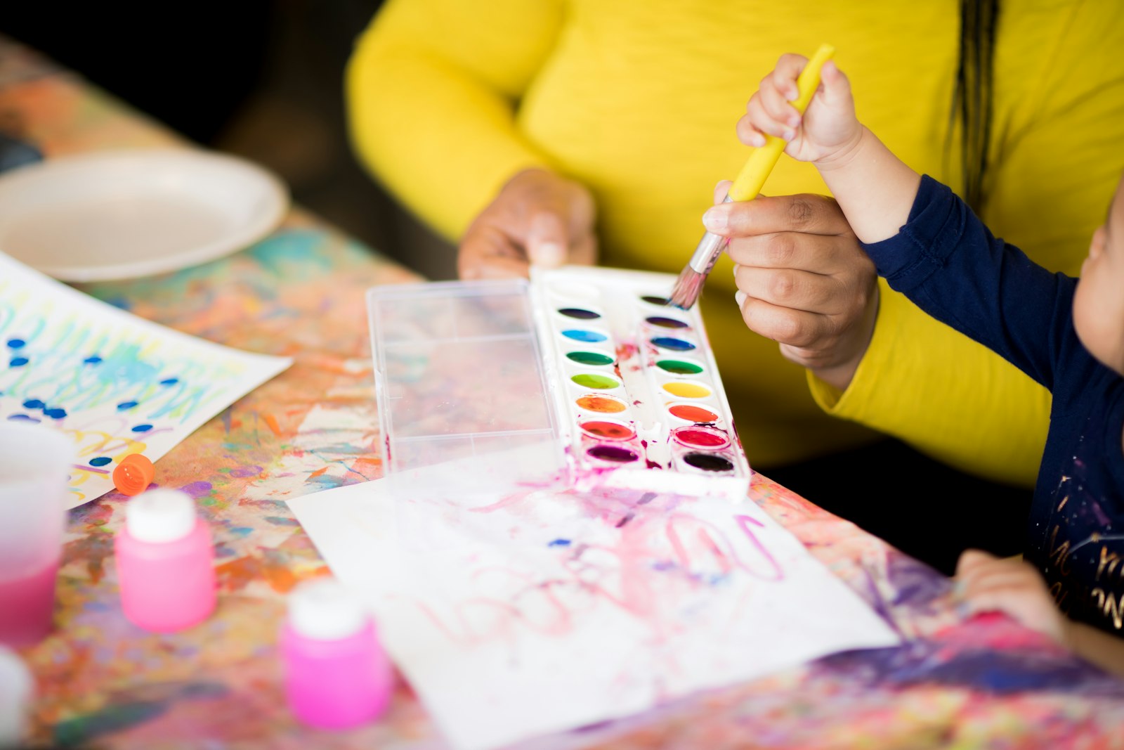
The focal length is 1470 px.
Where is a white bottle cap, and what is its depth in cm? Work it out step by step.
Location: (325, 611)
Opposite edges: (289, 599), (367, 622)
Apparent span = sqrt((367 - 289)^2 + (622 - 599)^2) = 81 px
True span ≈ 3.2 cm
Depth = focal length * true span / apparent span = 1470 * 3.2 / 81 = 58.1 cm
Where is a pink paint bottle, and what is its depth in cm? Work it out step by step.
Location: (333, 658)
Opposite edges: (312, 580), (351, 727)
Apparent span = sqrt((351 - 312)^2 + (727 - 580)^2) = 152 px
True span ≈ 6.0 cm
Depth = focal length * true span / apparent span = 1470 * 6.0 / 152 = 58.0 cm
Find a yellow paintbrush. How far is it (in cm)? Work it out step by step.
Location: (747, 188)
Opposite edges: (677, 305), (830, 46)
Apparent span = sqrt((830 - 677)^2 + (305 - 46)^2) = 301 px
True span ≈ 15.3 cm
Depth = focal length * true span / apparent span = 1470 * 15.3 / 301 = 74.7 cm
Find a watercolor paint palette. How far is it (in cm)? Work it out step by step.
Location: (556, 382)
Opposite edges: (374, 348), (728, 415)
Apparent span = sqrt((728 - 374)^2 + (415 - 348)^2) = 360 px
True span ≈ 19.1 cm
Depth = focal length * true span / apparent span = 1470 * 19.1 / 360 = 78.0 cm
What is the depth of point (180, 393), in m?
0.80
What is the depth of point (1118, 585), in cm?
70.1
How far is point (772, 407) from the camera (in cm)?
101.3
